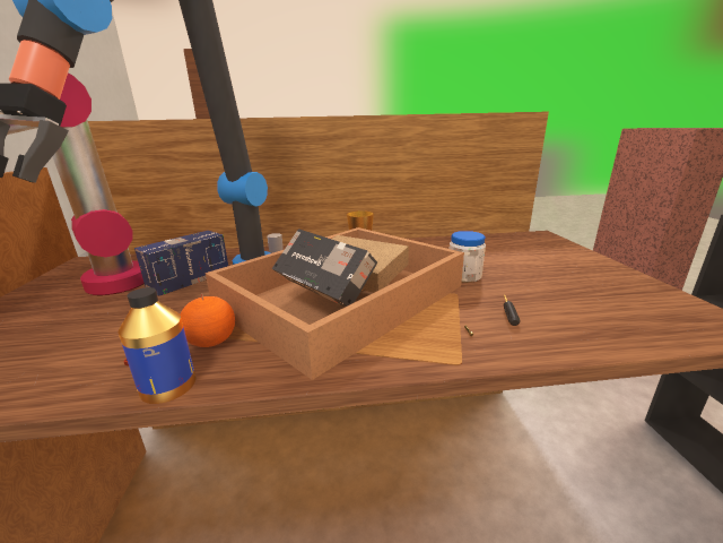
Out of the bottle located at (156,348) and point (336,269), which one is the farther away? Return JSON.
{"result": "point (336,269)"}
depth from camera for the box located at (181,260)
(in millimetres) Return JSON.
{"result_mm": 751}
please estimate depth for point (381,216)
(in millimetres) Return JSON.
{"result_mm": 1152}
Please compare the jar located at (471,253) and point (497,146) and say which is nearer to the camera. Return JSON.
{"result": "jar located at (471,253)"}
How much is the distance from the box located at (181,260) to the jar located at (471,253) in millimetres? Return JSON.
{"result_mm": 613}
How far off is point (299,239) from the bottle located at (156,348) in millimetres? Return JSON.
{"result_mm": 304}
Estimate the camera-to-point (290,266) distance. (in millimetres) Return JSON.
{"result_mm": 621}
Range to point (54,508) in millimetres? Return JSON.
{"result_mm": 850}
